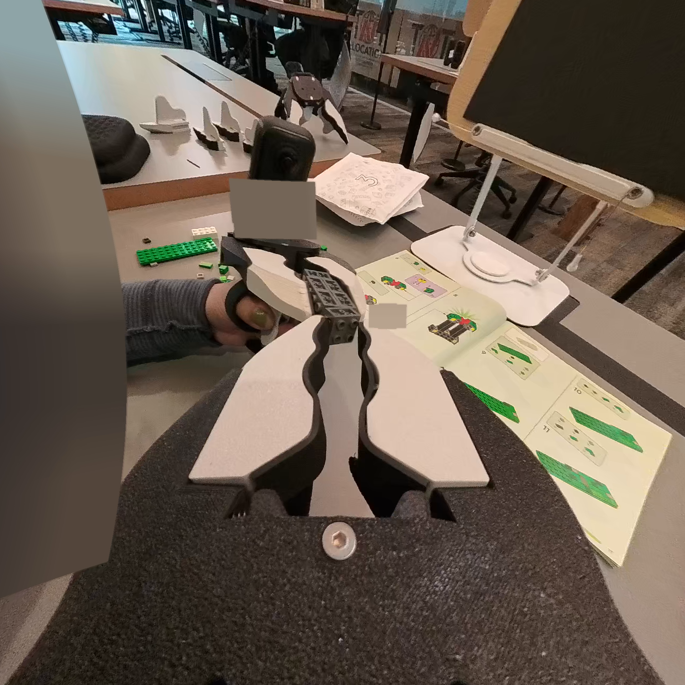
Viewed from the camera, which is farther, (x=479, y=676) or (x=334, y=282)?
(x=334, y=282)

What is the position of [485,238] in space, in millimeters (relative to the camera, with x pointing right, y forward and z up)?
(264, 529, 192)

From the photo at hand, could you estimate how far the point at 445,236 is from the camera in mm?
515

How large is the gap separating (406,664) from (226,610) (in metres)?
0.026

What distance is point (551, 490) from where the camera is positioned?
61mm

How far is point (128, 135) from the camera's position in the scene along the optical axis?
1.558ft

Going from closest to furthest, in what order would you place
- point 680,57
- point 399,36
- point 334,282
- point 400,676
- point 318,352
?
point 400,676 → point 318,352 → point 334,282 → point 680,57 → point 399,36

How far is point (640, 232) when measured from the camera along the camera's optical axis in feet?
7.879

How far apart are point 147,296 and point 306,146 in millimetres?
177

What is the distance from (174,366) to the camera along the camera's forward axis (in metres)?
0.282

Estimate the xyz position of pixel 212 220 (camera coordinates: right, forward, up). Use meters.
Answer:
(-0.205, 0.455, 0.193)

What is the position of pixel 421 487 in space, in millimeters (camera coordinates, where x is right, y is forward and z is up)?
(17, 63, -32)

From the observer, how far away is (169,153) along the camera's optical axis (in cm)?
52.4

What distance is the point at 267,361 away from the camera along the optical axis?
0.321ft

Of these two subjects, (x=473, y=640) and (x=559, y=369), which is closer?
(x=473, y=640)

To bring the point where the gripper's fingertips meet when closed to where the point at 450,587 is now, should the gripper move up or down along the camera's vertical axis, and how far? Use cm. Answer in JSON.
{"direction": "down", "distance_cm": 4.7}

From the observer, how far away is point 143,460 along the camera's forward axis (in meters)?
0.066

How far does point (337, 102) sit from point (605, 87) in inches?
131.81

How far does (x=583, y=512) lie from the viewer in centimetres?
24.1

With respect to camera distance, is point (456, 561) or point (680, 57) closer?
point (456, 561)

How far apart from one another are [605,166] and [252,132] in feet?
1.871

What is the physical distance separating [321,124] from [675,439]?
925 millimetres

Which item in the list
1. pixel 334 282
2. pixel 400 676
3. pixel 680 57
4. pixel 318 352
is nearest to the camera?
pixel 400 676

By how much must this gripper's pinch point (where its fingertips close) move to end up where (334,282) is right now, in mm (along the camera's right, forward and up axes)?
(-5, 31, 27)

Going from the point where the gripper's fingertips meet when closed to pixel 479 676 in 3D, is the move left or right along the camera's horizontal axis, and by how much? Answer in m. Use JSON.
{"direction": "right", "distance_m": 0.017}

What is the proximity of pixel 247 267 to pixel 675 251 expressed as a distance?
1586 millimetres

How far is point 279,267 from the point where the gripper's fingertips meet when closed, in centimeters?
6.3
